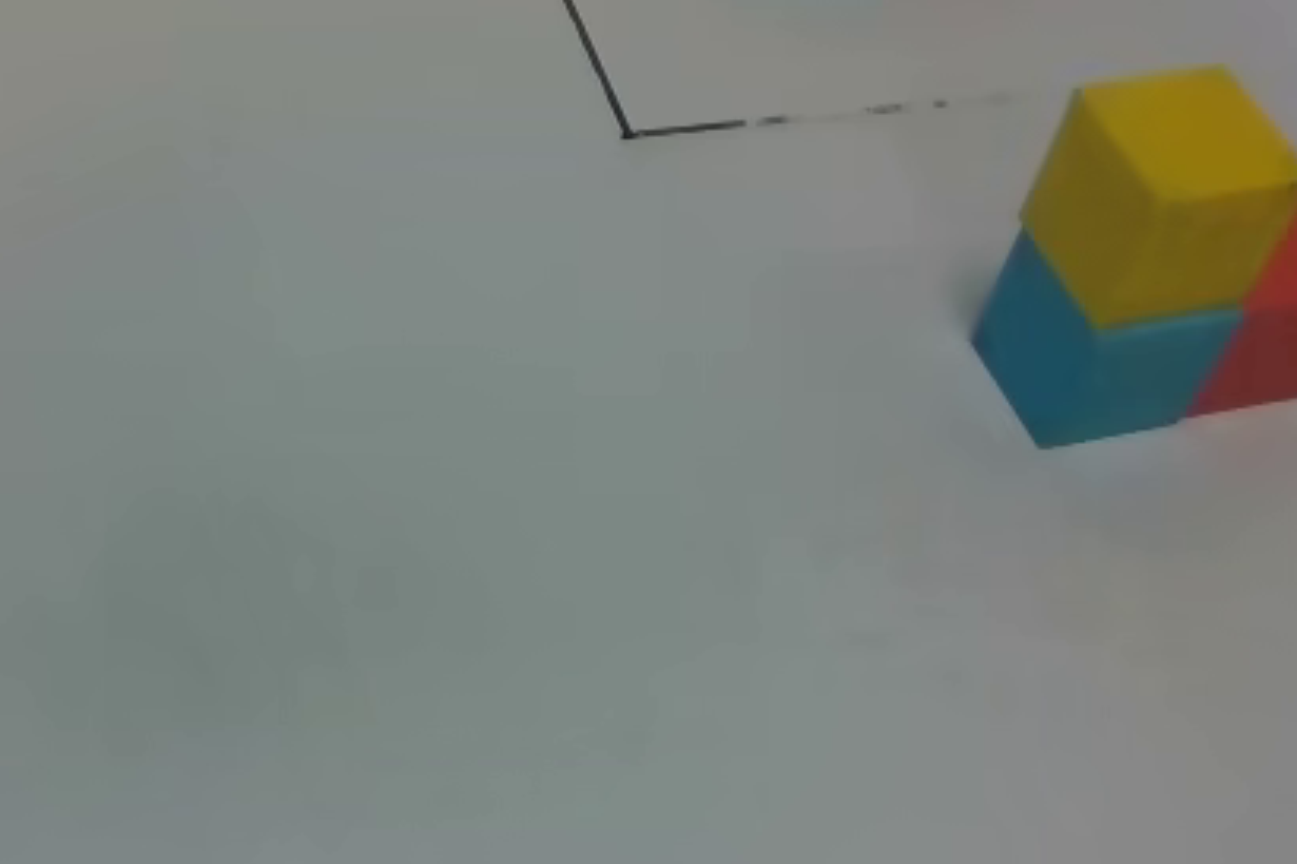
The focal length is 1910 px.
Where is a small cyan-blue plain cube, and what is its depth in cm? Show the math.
Location: (1077, 378)
Opposite edges: (983, 320), (1193, 398)
Size in pixels = √((1193 - 983)² + (398 - 320)²) = 224 px
True size ≈ 5.3 cm
Distance from the camera = focal length × true size / size in pixels = 1910 × 5.3 / 224 = 45.2 cm
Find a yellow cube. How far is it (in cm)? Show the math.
Location: (1168, 194)
Opposite edges: (1143, 76), (1187, 313)
Size in pixels = √((1187 - 1143)² + (313 - 76)²) = 241 px
True size ≈ 5.3 cm
Distance from the camera = focal length × true size / size in pixels = 1910 × 5.3 / 241 = 42.0 cm
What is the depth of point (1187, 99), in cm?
42.8
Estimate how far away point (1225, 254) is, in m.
0.429
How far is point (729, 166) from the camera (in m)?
0.511
